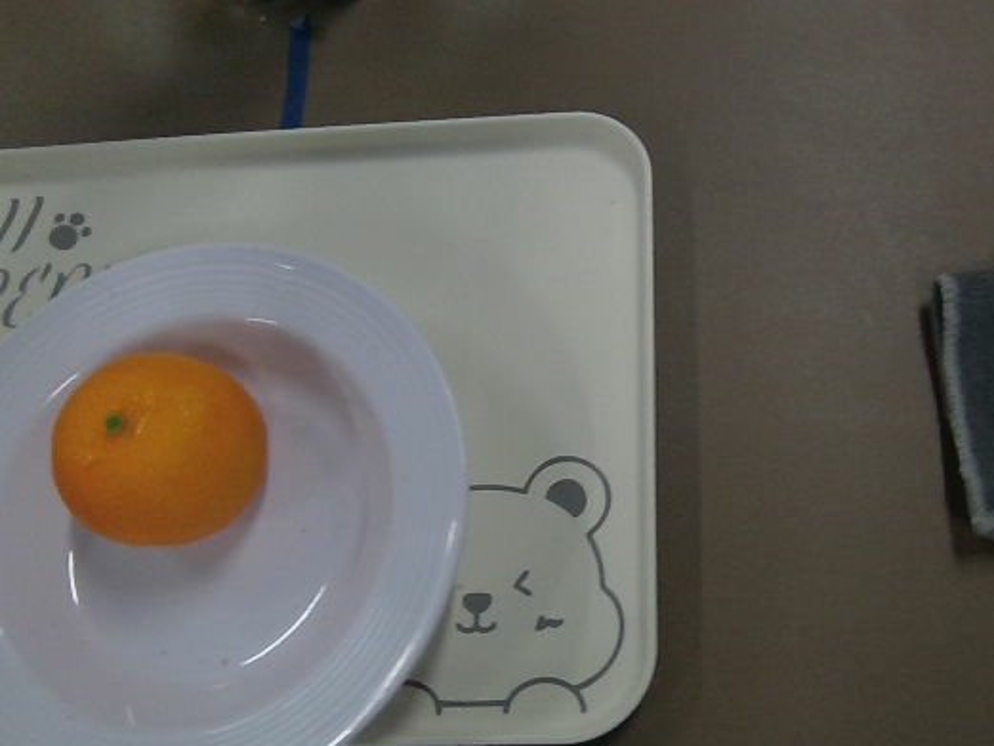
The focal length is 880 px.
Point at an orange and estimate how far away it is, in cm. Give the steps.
Position in the image: (159, 441)
Edge pixels: (159, 352), (159, 544)
Apparent size = 544 - 352 = 192 px
Real size ≈ 7.1 cm
Depth = focal length · real size / apparent size = 880 · 7.1 / 192 = 32.5 cm
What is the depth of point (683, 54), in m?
0.411
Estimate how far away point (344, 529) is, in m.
0.331
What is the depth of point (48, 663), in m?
0.319
